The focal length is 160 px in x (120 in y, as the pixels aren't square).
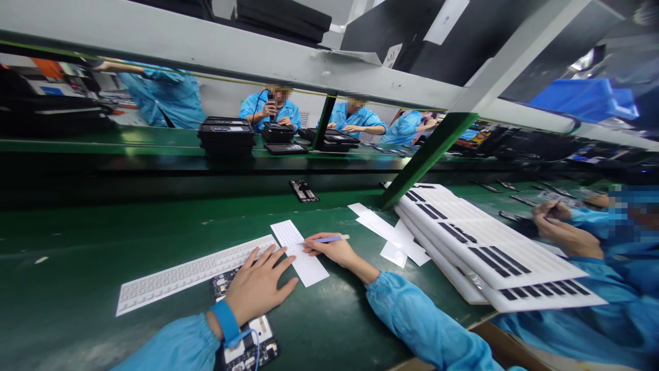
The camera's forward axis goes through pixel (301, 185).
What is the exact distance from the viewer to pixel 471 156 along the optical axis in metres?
1.682

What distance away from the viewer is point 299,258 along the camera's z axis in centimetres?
37.4

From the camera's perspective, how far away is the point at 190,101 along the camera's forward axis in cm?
110.6

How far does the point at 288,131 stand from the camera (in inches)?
40.60

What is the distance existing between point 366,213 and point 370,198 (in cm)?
11.9

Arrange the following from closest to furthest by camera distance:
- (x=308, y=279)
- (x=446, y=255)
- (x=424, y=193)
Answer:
(x=308, y=279)
(x=446, y=255)
(x=424, y=193)

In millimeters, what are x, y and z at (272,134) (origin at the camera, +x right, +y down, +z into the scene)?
(-184, -433, 1028)

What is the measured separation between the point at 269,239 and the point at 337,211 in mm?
254

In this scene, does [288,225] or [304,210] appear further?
[304,210]

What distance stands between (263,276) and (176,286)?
161 mm

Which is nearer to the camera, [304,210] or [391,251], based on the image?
[391,251]

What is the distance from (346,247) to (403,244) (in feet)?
0.722

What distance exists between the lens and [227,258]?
1.149 feet

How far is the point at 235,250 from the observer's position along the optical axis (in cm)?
37.0

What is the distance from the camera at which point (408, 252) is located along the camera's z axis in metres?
0.436

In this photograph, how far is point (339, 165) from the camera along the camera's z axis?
4.274ft

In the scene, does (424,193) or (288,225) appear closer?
(288,225)

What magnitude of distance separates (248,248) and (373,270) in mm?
276

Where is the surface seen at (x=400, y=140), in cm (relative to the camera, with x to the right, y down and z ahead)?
(110.9, -68.0, 182.0)

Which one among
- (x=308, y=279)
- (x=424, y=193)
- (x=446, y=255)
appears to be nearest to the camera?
(x=308, y=279)

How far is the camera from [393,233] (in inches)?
19.52

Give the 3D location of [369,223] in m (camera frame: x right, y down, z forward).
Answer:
(0.217, 0.157, 0.514)

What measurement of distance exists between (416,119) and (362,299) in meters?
2.130
